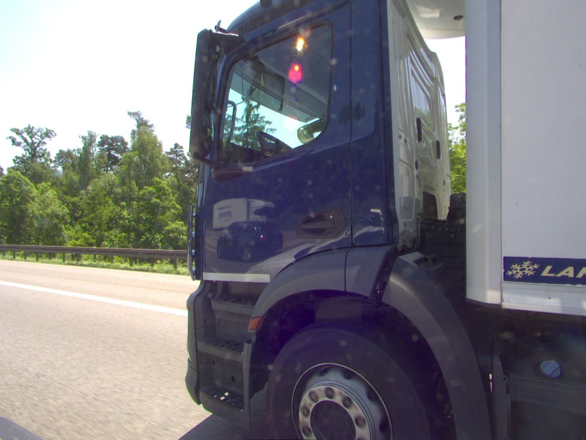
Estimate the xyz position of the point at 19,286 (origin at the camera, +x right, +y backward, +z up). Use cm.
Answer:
(-735, -942, -171)

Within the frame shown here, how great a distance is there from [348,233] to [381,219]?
0.19 m

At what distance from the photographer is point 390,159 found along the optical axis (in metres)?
1.81

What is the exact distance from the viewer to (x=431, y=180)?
2043 millimetres

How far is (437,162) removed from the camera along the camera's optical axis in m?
2.20

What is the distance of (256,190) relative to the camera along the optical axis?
88.6 inches

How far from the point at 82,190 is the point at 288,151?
1990 inches

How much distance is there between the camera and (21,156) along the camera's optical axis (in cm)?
5893

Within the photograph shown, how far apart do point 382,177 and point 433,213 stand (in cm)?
49

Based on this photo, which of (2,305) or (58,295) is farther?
(58,295)

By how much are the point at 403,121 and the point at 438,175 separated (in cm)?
63

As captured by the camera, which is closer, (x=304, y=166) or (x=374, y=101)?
(x=374, y=101)

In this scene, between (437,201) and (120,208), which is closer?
(437,201)

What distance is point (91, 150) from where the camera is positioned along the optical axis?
171 ft

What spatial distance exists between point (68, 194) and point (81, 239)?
85.8 ft

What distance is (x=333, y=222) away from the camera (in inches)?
79.1

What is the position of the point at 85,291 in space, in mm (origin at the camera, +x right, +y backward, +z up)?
(-5095, -8635, -1681)

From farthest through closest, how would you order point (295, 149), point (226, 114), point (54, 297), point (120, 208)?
point (120, 208)
point (54, 297)
point (295, 149)
point (226, 114)

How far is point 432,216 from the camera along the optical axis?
82.3 inches

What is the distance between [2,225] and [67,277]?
182 ft

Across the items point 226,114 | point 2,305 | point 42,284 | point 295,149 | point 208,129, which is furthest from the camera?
point 42,284

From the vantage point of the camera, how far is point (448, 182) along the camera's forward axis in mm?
2714

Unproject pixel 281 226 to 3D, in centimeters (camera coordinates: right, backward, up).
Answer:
(-7, -215, -4)
